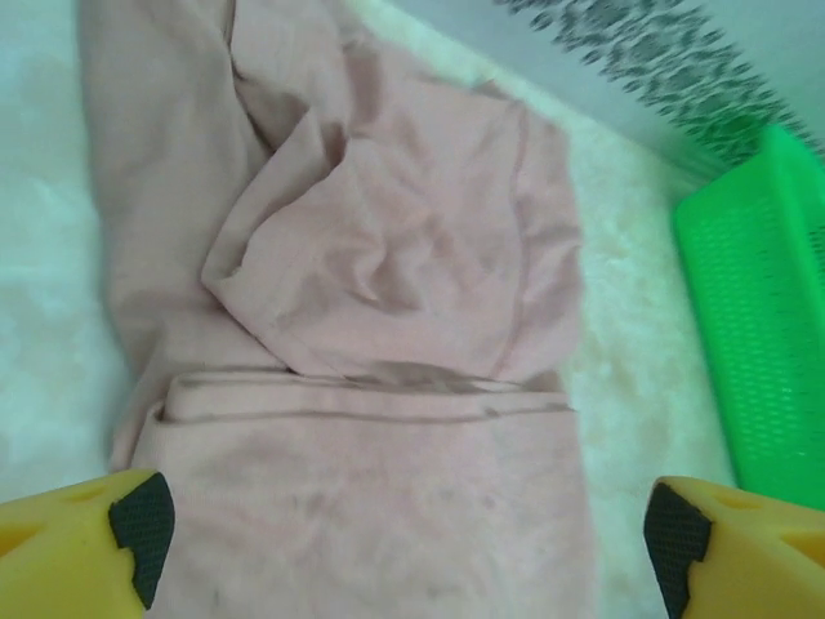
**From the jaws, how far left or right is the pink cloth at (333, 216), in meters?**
Approximately 0.030 meters to the left.

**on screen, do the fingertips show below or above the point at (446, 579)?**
The fingertips appear above the point at (446, 579) in the photo.

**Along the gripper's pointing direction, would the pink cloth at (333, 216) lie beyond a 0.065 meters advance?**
Yes

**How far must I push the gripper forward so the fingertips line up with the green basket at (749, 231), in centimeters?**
I'd say 33.5 centimeters.

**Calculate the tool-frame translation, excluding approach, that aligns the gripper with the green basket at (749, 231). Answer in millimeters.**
It's 282 millimeters to the right and 49 millimeters down.

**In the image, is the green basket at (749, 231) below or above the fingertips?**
The green basket at (749, 231) appears above the fingertips in the image.

